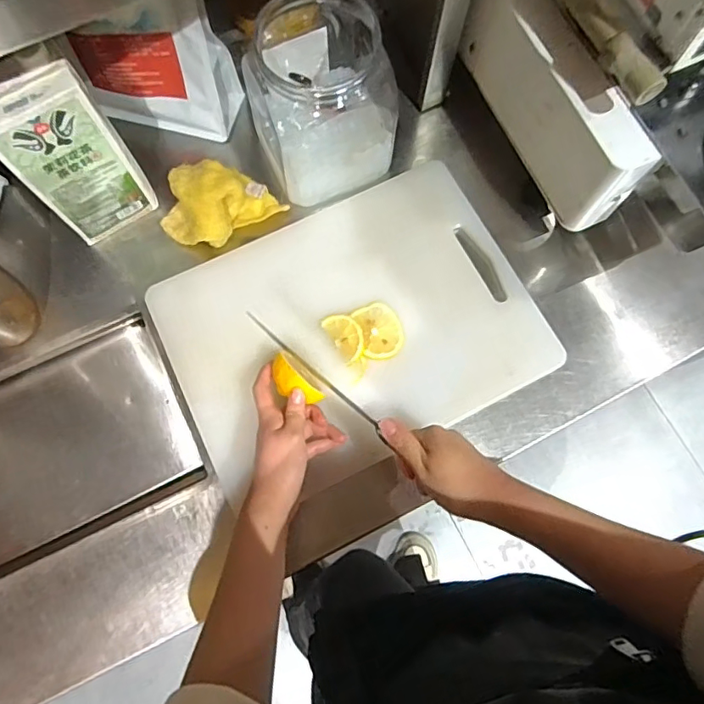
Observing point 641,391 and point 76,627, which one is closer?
point 76,627

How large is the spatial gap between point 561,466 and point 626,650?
3.478ft

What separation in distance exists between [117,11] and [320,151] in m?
0.248

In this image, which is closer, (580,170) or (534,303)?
(580,170)

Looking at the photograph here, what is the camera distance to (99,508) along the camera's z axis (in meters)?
0.568

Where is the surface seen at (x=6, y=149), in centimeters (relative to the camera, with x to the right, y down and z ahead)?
(-30.9, -18.1, 46.7)

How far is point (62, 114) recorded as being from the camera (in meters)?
0.471

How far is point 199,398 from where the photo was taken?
1.837 ft

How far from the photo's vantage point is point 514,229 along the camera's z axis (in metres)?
0.651

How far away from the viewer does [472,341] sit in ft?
1.912

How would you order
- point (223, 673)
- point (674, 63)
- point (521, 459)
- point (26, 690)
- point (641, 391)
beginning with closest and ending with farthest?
point (223, 673) → point (674, 63) → point (26, 690) → point (521, 459) → point (641, 391)

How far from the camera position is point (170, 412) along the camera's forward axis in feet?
1.971

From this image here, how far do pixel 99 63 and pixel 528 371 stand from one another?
23.17 inches

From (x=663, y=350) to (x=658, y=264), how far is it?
3.91 inches

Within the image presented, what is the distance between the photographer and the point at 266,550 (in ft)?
1.385

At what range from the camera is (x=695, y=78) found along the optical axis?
0.483 meters

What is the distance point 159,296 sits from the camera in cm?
58.5

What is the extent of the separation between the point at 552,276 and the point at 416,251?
0.527ft

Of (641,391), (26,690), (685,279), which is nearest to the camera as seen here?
(26,690)

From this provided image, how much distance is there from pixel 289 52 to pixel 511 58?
0.243 m

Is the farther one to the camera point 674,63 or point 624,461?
point 624,461

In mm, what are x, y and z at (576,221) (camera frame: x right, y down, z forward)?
(236, -137, 564)

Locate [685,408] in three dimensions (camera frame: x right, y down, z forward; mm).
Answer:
(926, 156, 1504)
